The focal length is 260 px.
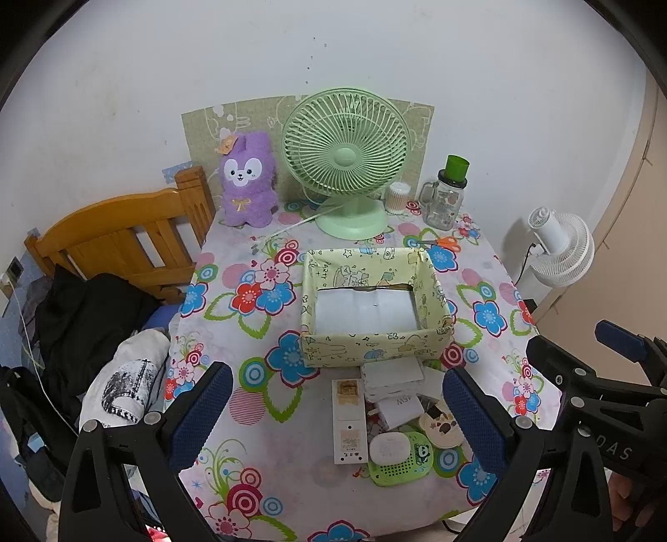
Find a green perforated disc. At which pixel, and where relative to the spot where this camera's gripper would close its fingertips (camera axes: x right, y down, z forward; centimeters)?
[402, 461], offset (8.7, 18.5, 13.9)

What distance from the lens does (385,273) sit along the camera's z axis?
42.5cm

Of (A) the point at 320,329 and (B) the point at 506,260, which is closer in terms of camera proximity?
(A) the point at 320,329

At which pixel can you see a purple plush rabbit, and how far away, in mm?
(248,179), 497 mm

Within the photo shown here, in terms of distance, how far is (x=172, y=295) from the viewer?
32.18 inches

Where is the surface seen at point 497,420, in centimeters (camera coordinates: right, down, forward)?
(5.6, 4.4, 6.7)

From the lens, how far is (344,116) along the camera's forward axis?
31.4 centimetres

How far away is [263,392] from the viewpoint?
0.34 metres

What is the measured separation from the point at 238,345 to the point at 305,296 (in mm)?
154

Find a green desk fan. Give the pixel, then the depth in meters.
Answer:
(346, 159), 0.365 meters

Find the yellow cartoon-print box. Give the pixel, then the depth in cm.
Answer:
[371, 350], 32.5 cm

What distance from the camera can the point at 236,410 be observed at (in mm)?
324

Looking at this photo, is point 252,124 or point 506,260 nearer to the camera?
point 252,124

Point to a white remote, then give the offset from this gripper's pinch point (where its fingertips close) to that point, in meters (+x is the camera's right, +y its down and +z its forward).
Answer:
(349,421), offset (0.018, 0.138, 0.176)

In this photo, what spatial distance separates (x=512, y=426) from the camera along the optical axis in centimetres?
6.2

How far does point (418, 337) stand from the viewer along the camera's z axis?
0.993 feet

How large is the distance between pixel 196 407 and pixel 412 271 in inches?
15.77

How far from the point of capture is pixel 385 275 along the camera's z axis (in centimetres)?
42.9

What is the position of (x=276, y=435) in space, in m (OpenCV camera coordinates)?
(-0.082, 0.199, 0.306)

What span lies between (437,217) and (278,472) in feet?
2.00

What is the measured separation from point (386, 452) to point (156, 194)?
742 millimetres

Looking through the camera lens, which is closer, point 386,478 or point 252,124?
point 386,478
